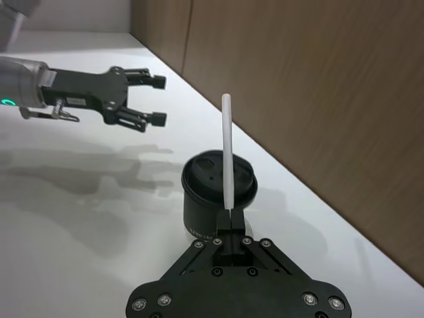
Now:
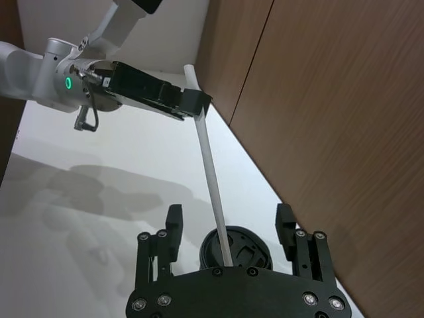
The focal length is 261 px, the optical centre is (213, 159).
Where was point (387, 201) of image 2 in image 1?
[333, 83]
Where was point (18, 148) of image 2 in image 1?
out of view
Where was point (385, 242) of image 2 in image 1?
[337, 122]
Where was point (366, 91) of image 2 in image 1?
out of view
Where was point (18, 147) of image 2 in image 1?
out of view
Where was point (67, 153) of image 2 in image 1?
out of view
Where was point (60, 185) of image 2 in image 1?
out of view
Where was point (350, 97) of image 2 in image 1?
out of view
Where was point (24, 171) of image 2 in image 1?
out of view
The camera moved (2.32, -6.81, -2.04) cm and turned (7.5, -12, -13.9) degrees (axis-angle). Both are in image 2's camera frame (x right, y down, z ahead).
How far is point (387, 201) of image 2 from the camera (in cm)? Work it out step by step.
Match in image 1: (333, 83)
Lens distortion: small
With the camera's turn undone = (333, 83) rotated by (-7.5, 12, 13.9) degrees = (416, 152)
Disparity in y = 152 - 201 = -49 px
Pixels from centre = 152 - 159 = -7 px
Depth = (focal length * move down - pixels from centre * move ahead) / disparity = (261 * (-6.81) - (-7) * (-2.04)) / (-49) = (-1777.41 - 14.28) / (-49) = -1791.69 / (-49) = 36.6 cm
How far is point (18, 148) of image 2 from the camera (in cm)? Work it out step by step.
Match in image 1: out of view, so can't triangulate
Depth: about 47.2 cm
